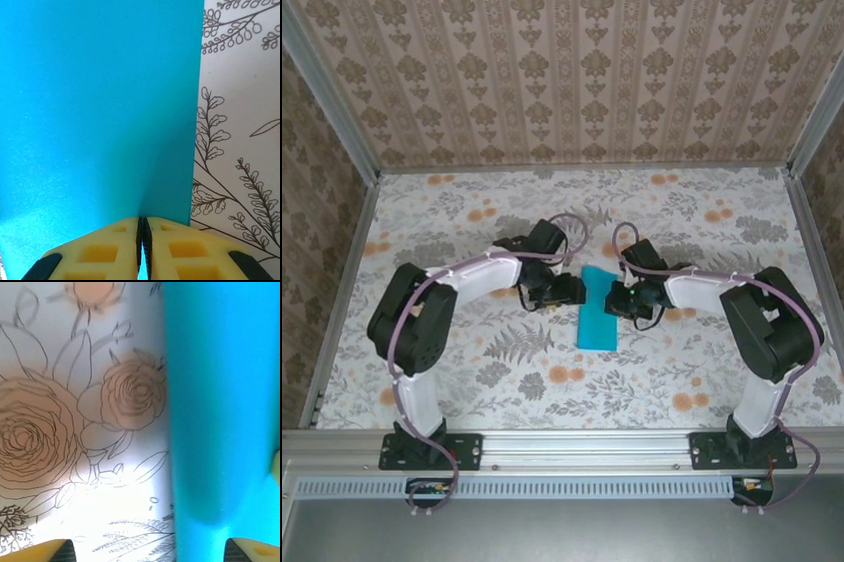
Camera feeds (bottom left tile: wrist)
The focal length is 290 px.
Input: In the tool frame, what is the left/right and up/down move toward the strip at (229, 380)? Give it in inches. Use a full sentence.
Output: The lateral and vertical move bringing the gripper in line with the strip at (229, 380) is 1.2 inches right and 1.8 inches up.
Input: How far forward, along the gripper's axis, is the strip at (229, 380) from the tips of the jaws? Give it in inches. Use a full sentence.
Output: Ignoring sideways offset, the strip at (229, 380) is ahead of the fingertips along the gripper's pointing direction by 1.6 inches.
